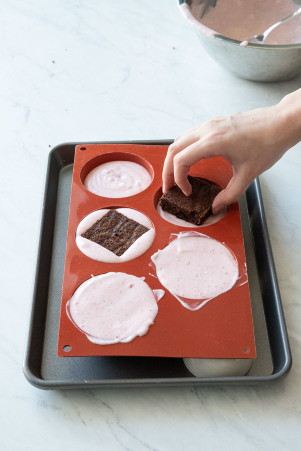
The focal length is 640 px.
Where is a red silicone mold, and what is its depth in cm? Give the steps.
Position in the image: (172, 315)
Opposite edges: (92, 144), (208, 358)
Size in pixels = sqrt((208 - 92)^2 + (358 - 144)^2) = 243 px
Physical size ≈ 22.8 cm
Distance from the camera = focal length * physical size / size in pixels = 640 * 22.8 / 243 = 60.0 cm
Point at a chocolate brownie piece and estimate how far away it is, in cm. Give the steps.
Position in the image: (115, 232)
Opposite edges: (82, 234), (149, 229)
Size in pixels = sqrt((149 - 82)^2 + (234 - 229)^2) = 67 px
Physical size ≈ 6.8 cm
Distance from the camera = focal length * physical size / size in pixels = 640 * 6.8 / 67 = 65.0 cm
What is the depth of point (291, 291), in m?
0.649
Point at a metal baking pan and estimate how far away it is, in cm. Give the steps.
Position in the image: (141, 367)
Opposite edges: (33, 288), (284, 322)
Size in pixels = sqrt((284 - 33)^2 + (322 - 288)^2) = 253 px
Physical size ≈ 24.4 cm
Distance from the camera = focal length * physical size / size in pixels = 640 * 24.4 / 253 = 61.7 cm
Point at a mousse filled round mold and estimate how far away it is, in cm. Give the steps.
Position in the image: (113, 308)
Opposite edges: (66, 310), (157, 305)
Size in pixels = sqrt((157 - 66)^2 + (310 - 305)^2) = 91 px
Physical size ≈ 8.4 cm
Distance from the camera = focal length * physical size / size in pixels = 640 * 8.4 / 91 = 59.1 cm
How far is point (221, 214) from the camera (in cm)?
67.1
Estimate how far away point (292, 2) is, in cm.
83.6
